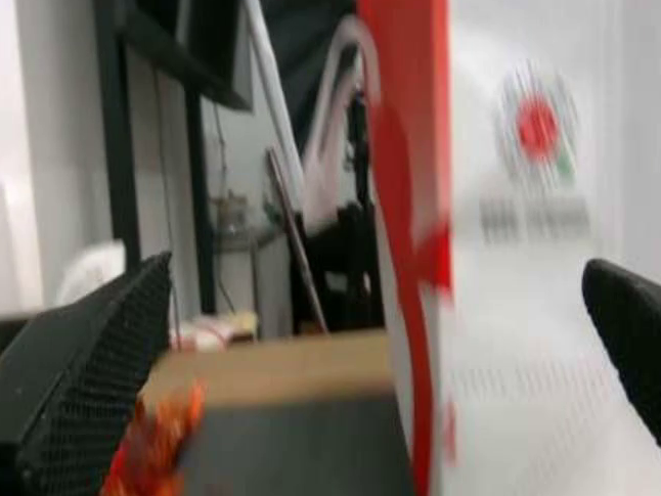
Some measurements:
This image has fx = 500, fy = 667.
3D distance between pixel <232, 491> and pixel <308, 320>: 243.6 cm
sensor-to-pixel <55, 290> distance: 86.6 cm
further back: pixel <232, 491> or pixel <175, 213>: pixel <175, 213>
